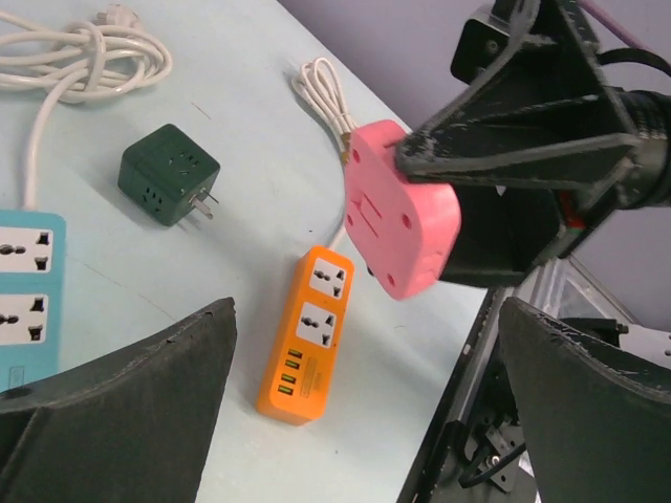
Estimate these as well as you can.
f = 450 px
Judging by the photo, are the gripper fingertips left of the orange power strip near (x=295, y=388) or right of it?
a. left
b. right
b.
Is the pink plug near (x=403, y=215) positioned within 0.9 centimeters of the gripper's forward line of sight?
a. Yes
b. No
b.
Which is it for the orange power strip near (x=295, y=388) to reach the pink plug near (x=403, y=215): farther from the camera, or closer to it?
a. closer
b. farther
a.
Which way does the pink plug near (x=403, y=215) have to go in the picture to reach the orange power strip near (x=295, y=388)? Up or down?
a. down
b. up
a.
